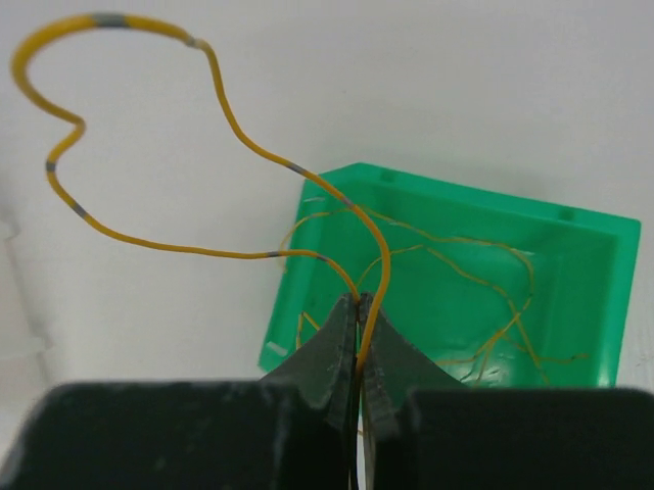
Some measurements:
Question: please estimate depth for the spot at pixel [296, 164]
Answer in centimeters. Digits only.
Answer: 31.5

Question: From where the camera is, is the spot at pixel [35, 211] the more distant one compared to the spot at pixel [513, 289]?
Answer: yes

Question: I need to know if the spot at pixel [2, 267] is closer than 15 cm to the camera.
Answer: no

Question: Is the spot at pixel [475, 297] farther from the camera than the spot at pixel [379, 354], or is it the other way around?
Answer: spot at pixel [475, 297]

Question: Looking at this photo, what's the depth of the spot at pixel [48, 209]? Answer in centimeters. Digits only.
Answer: 35.0

